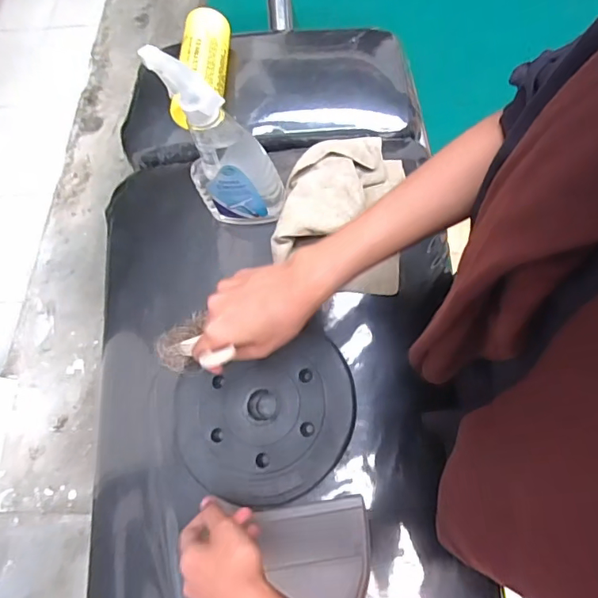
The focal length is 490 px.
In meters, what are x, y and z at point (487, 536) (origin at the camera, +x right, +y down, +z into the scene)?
(0.102, 0.125, 0.262)

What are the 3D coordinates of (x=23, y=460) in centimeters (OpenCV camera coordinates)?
(-59.7, 34.9, 121.5)

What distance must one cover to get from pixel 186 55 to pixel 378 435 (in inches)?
21.46

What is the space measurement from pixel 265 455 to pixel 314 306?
0.215 meters

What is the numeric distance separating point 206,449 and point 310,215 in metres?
0.274

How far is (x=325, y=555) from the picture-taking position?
1.723 ft

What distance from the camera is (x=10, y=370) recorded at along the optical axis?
1.308 meters

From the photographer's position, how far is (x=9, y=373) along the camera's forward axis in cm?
130.4

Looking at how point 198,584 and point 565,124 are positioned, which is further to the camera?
point 198,584

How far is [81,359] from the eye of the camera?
1.288m

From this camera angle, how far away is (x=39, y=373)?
4.240ft

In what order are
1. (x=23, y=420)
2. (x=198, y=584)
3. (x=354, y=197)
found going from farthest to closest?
1. (x=23, y=420)
2. (x=354, y=197)
3. (x=198, y=584)

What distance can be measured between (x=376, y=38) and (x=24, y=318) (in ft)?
3.605

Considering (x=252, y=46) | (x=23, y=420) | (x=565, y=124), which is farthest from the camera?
(x=23, y=420)

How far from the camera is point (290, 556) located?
52.8 centimetres

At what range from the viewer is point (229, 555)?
0.391 metres

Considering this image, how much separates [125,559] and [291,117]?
62.0 centimetres

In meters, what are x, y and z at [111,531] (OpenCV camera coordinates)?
(-0.203, 0.255, 0.606)

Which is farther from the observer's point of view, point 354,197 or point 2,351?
point 2,351

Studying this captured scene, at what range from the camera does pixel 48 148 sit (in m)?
2.103

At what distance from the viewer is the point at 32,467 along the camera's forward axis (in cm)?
121.0

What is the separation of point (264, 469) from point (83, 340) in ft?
3.020

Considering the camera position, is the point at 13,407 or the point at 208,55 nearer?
the point at 208,55
